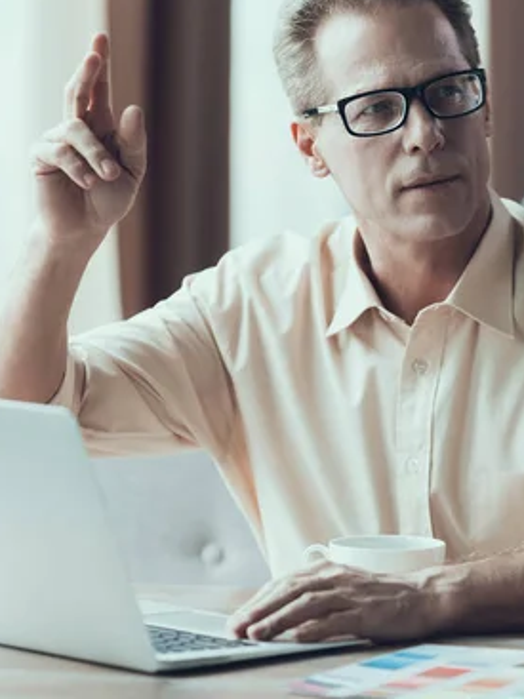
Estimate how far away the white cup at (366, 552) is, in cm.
235.7
